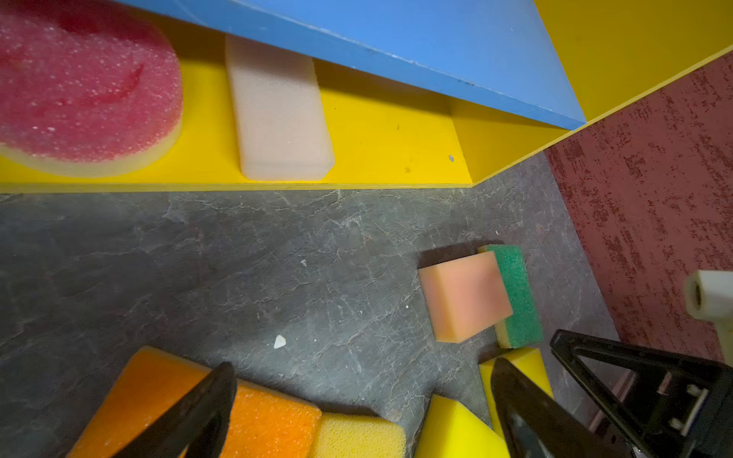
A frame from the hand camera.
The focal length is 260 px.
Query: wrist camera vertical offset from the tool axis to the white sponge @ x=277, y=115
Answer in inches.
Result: Estimate: 3 in up.
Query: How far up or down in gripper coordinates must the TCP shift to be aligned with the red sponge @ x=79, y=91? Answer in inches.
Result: Go 3 in up.
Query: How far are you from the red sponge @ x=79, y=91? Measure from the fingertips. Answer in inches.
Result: It's 8 in.
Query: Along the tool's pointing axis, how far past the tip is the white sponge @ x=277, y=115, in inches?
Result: 6 in from the fingertips.
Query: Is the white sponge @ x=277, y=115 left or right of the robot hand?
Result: Left.
